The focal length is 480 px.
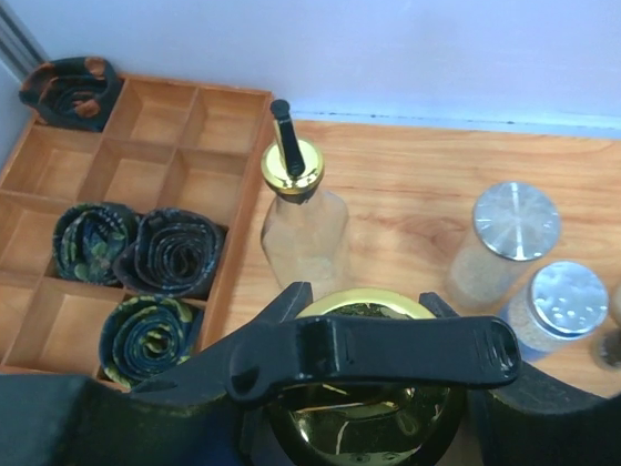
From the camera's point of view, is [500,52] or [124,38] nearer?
[500,52]

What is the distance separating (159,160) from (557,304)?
1.483 ft

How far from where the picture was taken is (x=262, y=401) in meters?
0.075

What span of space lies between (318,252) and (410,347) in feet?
0.847

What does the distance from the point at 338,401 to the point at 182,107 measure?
581mm

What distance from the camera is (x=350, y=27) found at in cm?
49.6

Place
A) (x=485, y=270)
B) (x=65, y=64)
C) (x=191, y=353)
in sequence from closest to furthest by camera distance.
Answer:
(x=485, y=270) → (x=191, y=353) → (x=65, y=64)

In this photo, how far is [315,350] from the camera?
0.069 metres

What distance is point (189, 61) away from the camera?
0.570 m

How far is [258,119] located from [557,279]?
395 mm

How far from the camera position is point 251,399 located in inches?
2.84

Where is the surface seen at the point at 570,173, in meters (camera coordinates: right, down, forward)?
(0.313, -0.072, 0.543)

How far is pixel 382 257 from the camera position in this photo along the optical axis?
0.519 meters

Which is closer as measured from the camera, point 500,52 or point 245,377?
point 245,377

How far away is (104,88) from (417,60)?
0.358 metres

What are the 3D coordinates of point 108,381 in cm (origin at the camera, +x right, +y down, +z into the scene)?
(-17.5, 13.0, 43.9)

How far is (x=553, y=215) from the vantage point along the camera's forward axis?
0.357 meters

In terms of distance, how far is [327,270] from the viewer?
353 mm

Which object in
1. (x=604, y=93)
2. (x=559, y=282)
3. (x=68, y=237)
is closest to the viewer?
(x=559, y=282)

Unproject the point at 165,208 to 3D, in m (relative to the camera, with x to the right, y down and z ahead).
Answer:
(-0.139, -0.024, 0.487)

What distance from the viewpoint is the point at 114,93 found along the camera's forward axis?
57.1 centimetres

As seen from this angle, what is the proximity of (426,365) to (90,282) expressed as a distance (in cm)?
46.4

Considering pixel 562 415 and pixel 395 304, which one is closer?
pixel 562 415
